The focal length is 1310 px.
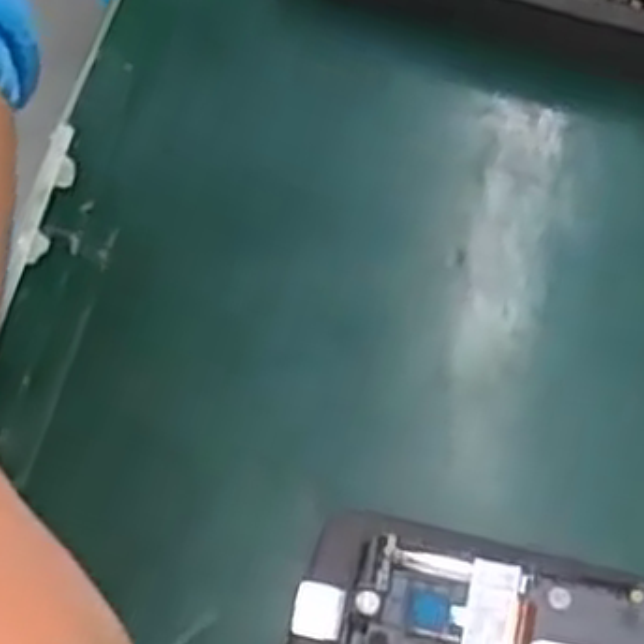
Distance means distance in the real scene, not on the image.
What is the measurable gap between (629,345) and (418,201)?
7.0 centimetres

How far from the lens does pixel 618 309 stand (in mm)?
338

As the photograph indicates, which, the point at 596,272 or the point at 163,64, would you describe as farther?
the point at 163,64

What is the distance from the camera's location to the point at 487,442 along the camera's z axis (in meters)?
0.323

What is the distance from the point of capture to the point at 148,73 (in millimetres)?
382

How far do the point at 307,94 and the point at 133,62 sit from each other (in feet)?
0.171

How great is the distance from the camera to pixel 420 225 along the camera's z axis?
0.354 m

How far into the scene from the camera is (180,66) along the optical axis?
382 millimetres

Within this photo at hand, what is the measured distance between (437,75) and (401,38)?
1.6 centimetres

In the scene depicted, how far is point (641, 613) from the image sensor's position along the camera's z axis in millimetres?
276

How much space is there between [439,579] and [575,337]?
88 millimetres

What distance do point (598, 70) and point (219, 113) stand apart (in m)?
0.116

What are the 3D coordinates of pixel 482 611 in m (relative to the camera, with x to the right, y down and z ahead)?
(0.033, 0.060, 0.273)

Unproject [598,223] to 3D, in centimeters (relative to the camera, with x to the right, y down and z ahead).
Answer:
(7.7, -2.7, 36.0)

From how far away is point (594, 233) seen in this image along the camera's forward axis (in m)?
0.357

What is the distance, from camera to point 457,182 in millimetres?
367

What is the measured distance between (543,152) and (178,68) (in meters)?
0.109

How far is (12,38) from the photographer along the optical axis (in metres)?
0.279

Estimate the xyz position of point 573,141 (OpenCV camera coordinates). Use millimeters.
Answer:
(75, -54, 385)
